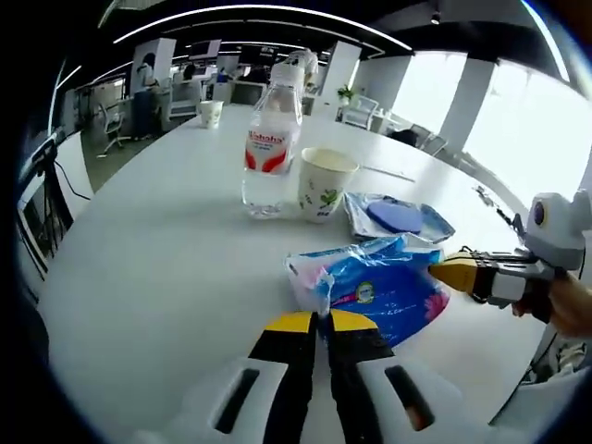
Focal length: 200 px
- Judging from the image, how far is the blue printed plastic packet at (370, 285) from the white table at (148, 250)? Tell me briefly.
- Roughly 22.3 cm in a straight line.
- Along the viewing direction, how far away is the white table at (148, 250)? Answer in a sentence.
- The camera is 15.3 cm from the white table at (148, 250).
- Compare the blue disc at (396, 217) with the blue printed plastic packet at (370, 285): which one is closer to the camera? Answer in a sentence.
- I'd say the blue printed plastic packet.
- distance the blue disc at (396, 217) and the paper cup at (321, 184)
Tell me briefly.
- Straight line: 15.0 cm.
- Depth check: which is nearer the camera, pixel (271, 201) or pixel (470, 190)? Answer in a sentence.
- It's pixel (271, 201).
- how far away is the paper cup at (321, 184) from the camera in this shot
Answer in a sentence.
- That's 21.0 cm.
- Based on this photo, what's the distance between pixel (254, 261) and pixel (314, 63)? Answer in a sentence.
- My estimate is 262.0 cm.
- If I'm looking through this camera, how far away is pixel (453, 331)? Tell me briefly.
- Depth: 16.7 cm.
